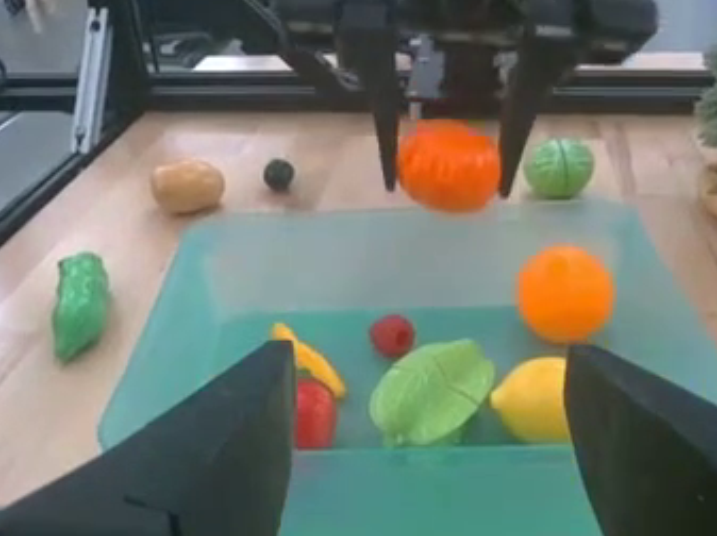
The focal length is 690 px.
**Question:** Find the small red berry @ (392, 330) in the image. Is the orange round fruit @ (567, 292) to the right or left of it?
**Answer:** Right.

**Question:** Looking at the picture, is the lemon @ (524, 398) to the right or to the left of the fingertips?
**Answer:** Right.

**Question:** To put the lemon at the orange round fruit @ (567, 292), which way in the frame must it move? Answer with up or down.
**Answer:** Up.

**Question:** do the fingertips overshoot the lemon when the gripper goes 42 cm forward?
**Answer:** Yep.

